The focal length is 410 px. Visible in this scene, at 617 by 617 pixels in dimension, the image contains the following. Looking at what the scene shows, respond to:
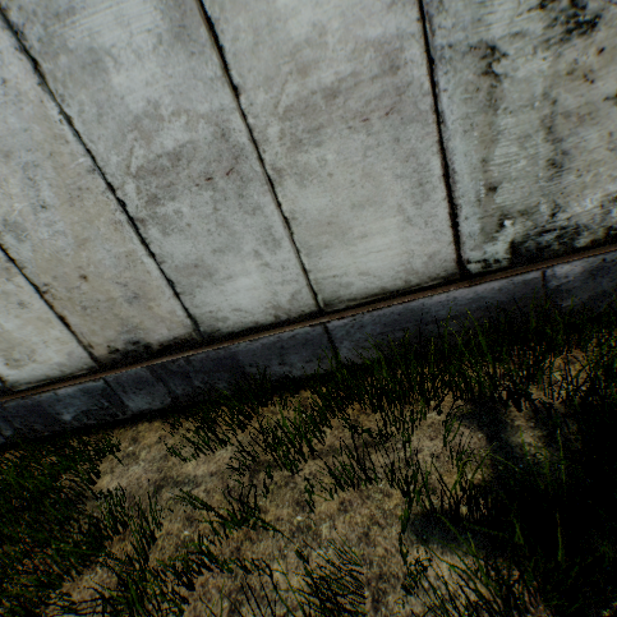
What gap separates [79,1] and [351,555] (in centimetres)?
399

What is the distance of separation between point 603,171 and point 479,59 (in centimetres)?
123

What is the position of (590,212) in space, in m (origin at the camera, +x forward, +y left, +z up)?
(3.14, -2.09, 0.72)

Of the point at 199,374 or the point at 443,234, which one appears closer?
the point at 443,234

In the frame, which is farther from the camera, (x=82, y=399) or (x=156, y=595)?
(x=82, y=399)

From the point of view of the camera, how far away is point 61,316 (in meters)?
3.81

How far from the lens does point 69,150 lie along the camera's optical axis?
2907 millimetres

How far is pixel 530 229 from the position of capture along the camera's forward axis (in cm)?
322

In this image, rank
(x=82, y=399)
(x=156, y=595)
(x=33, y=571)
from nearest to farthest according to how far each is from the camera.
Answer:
(x=156, y=595)
(x=33, y=571)
(x=82, y=399)

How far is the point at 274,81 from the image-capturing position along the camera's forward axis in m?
2.64

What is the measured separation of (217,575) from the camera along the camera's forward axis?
9.98ft

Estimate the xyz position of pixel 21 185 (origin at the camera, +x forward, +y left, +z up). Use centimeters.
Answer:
(307, 225, 96)

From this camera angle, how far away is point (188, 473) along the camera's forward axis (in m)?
3.89

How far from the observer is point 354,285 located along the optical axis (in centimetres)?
355

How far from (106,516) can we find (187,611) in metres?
1.37

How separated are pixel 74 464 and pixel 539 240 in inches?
196

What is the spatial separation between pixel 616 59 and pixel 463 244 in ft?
4.63

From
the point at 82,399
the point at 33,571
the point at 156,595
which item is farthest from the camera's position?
the point at 82,399

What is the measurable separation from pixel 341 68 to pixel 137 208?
72.0 inches

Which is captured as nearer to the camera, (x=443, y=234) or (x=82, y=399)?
(x=443, y=234)

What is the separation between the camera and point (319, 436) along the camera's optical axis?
11.8 ft

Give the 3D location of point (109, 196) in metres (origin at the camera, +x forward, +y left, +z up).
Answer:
(3.11, 1.56, 0.88)

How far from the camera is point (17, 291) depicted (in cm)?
365
